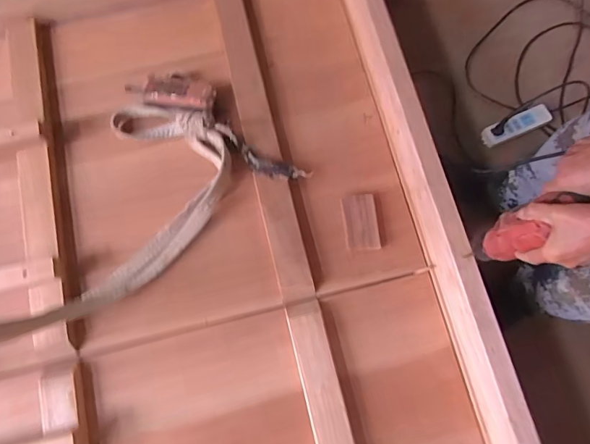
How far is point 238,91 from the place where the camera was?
40.78 inches

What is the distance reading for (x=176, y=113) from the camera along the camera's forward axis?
101.2 cm

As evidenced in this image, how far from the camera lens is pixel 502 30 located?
4.192ft

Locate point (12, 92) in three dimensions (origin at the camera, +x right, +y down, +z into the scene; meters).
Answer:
(-0.720, -0.330, 1.093)

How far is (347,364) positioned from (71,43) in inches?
43.01

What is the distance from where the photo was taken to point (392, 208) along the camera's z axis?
3.250 feet

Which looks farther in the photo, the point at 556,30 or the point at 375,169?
the point at 556,30

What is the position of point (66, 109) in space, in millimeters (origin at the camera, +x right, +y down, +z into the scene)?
(-564, -279, 1060)

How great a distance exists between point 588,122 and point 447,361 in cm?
52.3

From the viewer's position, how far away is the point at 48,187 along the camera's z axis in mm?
987

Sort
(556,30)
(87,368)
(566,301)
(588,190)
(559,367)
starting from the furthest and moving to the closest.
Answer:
(556,30) → (559,367) → (87,368) → (566,301) → (588,190)

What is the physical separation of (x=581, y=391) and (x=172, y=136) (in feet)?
3.771

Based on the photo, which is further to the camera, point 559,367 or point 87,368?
point 559,367

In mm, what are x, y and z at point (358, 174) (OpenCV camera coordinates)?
(150, -110, 1006)

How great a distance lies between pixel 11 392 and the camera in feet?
2.963

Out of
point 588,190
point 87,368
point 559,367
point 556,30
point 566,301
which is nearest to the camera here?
point 588,190

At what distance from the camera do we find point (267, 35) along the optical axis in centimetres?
110.6

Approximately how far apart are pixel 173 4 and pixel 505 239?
1024 mm

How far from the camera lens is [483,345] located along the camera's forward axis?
0.805 metres

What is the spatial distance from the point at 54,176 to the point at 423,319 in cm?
90.4

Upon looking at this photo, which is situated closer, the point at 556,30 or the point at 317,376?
the point at 317,376

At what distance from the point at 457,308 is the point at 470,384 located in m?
0.157

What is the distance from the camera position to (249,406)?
885mm
